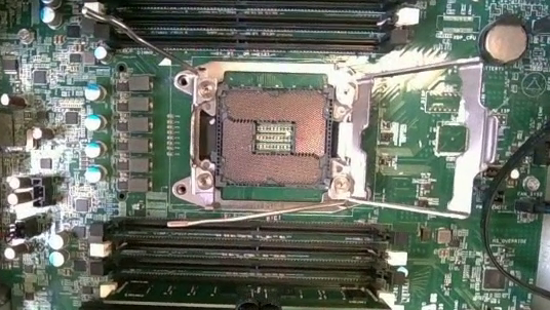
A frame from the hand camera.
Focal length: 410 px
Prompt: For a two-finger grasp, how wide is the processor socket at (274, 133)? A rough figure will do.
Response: 6 centimeters.

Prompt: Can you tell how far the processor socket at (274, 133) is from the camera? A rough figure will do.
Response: 21 centimeters.

